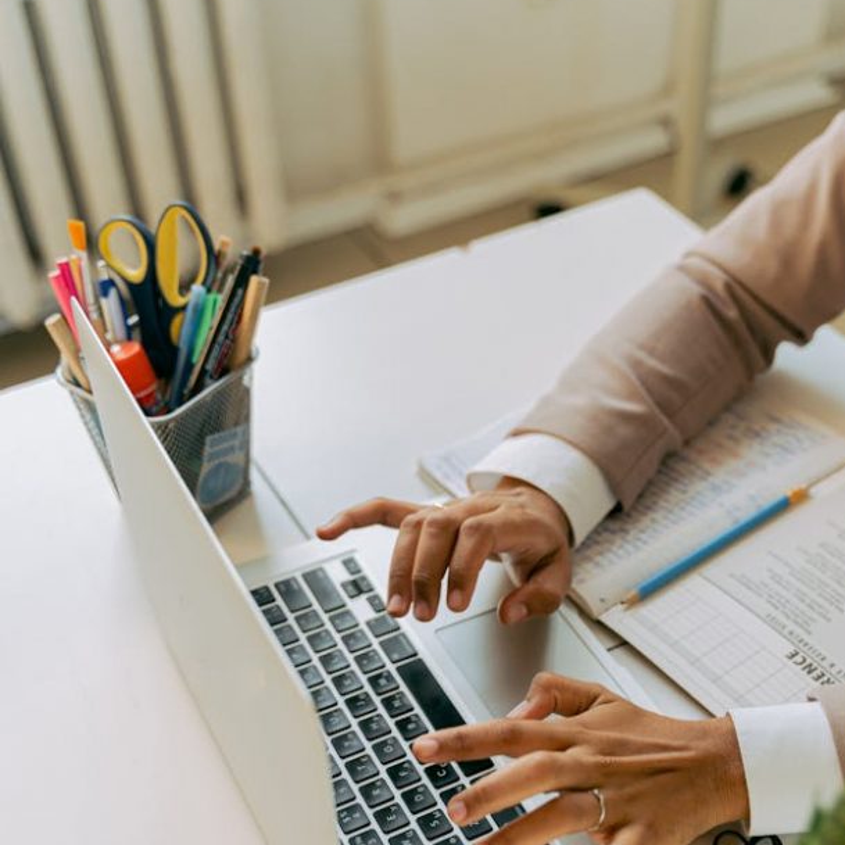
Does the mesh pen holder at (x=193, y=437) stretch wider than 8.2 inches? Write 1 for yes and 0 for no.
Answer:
0
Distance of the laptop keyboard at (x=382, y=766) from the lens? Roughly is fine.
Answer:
39 inches
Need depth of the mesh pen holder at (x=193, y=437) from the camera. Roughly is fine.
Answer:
43 inches
